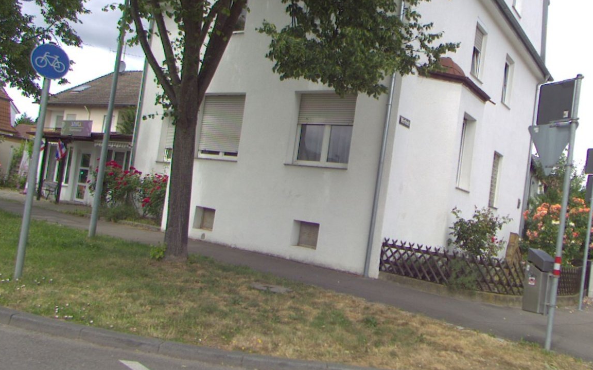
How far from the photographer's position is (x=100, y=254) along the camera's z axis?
9293mm

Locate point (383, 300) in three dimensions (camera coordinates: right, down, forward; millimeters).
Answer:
(1456, 1850, 8253)

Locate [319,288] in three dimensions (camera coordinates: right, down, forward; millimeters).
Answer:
(411, 1721, 8760)

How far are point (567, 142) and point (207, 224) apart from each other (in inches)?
378

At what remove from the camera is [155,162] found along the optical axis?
1801cm

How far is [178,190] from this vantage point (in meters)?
8.93

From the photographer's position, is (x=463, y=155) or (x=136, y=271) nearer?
(x=136, y=271)

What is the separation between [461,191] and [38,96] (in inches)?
551

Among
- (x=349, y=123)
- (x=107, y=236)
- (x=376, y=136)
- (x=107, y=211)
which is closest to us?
(x=376, y=136)

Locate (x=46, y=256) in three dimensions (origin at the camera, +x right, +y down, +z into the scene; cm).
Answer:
(-404, 114, 882)

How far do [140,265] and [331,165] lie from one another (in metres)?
4.92

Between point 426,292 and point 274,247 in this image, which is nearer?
point 426,292

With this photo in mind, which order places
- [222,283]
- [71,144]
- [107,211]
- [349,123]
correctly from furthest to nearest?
[71,144] > [107,211] > [349,123] > [222,283]

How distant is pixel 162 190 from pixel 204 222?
1.95 metres

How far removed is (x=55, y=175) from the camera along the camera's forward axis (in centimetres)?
2347

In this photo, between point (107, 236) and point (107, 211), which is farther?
point (107, 211)

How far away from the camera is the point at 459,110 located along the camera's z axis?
11217 mm

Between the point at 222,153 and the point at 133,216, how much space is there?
410 cm

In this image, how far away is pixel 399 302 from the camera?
27.2 ft

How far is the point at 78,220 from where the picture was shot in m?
16.1

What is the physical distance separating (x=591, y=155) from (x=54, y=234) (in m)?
12.3

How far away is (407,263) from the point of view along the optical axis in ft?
33.6

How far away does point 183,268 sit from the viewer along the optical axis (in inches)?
341
